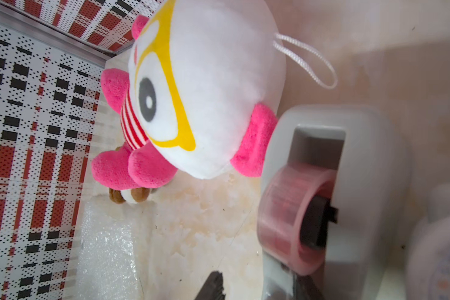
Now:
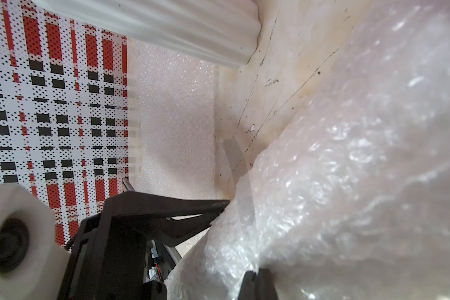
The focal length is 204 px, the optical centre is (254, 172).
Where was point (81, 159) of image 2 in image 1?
out of view
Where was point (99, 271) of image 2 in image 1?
out of view
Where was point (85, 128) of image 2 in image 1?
[11, 292]
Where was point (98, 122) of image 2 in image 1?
[29, 282]
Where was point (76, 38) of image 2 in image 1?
[23, 205]
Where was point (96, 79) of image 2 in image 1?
[38, 238]
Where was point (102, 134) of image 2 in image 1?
[31, 294]
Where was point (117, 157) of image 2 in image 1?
out of view
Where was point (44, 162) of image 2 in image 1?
out of view
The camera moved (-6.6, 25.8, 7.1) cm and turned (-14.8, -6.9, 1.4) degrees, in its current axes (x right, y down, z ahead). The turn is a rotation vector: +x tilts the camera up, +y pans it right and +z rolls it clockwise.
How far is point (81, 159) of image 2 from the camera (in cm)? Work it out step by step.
In image 1: out of view, so can't triangulate
Estimated depth ≈ 57.6 cm
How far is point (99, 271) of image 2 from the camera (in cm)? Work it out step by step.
In image 1: out of view, so can't triangulate
Estimated depth ≈ 11.4 cm
